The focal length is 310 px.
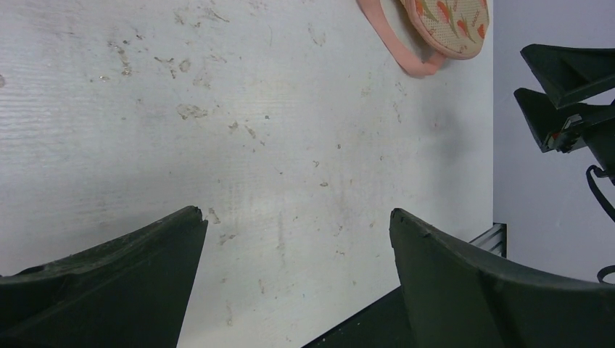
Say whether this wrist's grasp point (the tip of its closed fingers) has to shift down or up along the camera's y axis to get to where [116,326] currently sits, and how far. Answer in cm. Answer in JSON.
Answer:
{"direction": "down", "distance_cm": 2.2}

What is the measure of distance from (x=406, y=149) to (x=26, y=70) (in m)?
0.382

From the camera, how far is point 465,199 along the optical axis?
564mm

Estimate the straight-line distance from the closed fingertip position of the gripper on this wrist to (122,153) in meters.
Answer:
0.124

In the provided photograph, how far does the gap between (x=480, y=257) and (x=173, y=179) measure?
0.636 ft

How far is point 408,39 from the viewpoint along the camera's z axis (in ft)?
1.343

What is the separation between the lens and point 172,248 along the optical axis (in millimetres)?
114

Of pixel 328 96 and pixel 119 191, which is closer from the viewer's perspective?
pixel 119 191

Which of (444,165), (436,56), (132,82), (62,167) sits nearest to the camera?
(62,167)

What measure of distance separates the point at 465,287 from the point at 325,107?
0.847 feet

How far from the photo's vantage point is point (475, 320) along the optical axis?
7.2 centimetres

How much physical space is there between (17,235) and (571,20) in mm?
826

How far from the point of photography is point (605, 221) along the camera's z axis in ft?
1.881

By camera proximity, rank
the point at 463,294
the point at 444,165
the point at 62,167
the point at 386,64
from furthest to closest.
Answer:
the point at 444,165
the point at 386,64
the point at 62,167
the point at 463,294

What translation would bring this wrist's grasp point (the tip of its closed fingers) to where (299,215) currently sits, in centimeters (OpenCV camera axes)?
(0.0, 1.9, 14.8)

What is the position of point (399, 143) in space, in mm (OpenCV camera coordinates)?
(123, -45, 409)

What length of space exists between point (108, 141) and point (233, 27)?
0.127 m

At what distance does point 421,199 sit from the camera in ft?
1.493

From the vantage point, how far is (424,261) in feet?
0.341

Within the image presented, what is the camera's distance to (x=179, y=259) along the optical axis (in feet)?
0.392

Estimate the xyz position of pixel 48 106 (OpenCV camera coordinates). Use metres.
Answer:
(-0.142, -0.039, 0.171)

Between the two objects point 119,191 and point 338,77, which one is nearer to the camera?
point 119,191

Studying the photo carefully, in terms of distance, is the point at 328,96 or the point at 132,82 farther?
the point at 328,96

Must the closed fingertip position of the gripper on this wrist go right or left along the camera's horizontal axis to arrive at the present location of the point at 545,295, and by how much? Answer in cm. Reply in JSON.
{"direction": "right", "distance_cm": 4.5}

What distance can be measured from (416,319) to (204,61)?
213mm

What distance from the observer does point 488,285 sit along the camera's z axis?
0.220ft

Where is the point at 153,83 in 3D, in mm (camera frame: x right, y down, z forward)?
(-101, -63, 206)
